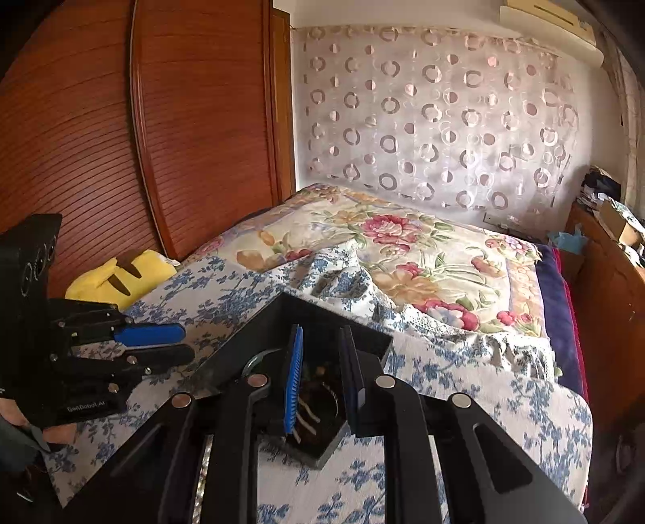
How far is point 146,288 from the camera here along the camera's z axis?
0.538m

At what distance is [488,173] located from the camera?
4.866 feet

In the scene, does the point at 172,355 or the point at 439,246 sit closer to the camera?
the point at 172,355

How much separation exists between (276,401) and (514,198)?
6.818 feet

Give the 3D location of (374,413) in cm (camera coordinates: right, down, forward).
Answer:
(1.7, 4.9, 6.9)

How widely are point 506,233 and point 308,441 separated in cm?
208.0

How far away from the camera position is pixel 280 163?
1318 mm

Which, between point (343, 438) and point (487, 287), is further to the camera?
point (487, 287)

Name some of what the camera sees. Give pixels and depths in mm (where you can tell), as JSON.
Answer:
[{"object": "wooden wardrobe", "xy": [100, 121]}, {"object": "box", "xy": [249, 335], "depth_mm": 232}]

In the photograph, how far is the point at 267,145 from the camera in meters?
1.196

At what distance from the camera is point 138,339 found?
0.146 metres

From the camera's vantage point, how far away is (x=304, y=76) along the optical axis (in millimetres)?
1748

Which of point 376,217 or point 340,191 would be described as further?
point 340,191

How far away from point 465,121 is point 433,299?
1.500 metres

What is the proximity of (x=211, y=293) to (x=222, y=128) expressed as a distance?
889 mm

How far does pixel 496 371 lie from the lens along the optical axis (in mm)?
215

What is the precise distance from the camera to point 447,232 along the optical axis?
3.523 ft

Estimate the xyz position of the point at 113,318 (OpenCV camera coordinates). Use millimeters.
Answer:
(-167, 43, 143)
